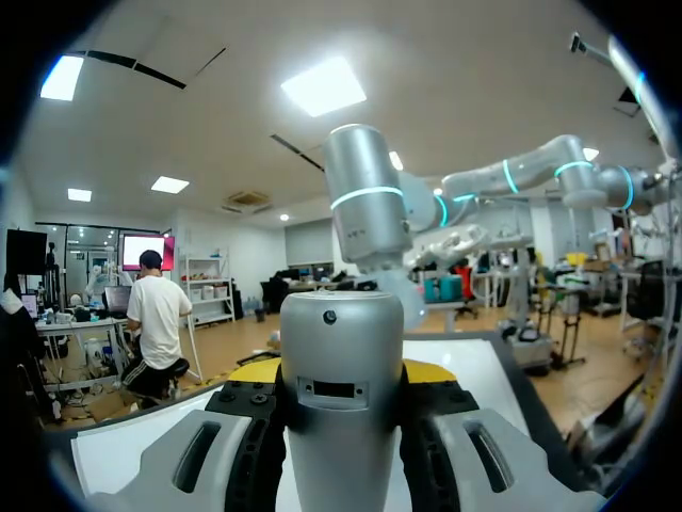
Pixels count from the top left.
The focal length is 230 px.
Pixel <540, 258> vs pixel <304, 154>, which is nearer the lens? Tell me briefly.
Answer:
Pixel <304, 154> is closer.
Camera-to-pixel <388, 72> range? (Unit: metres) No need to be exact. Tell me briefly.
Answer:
Its depth is about 1.4 m.
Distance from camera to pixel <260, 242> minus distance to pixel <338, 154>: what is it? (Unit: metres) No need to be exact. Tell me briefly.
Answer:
Looks like 5.5 m.
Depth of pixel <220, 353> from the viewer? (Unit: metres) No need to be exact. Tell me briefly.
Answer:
Pixel <220, 353> sits about 2.6 m away.
